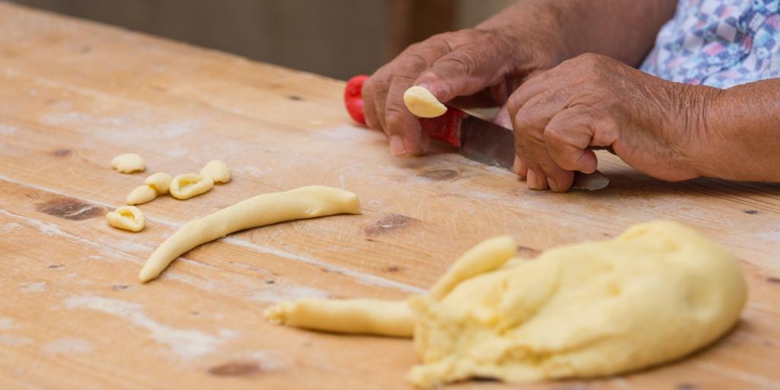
The nearer to the camera, of the kitchen knife and the pale dough ball at (581, 310), is the pale dough ball.
The kitchen knife measures 28 millimeters across.
